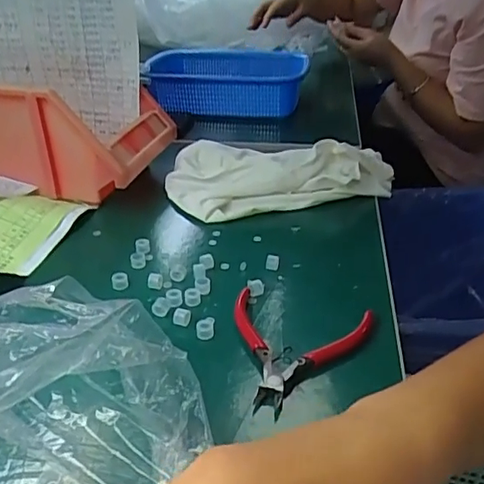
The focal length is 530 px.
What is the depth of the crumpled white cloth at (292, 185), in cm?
59.1
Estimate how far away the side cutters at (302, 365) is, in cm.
35.4
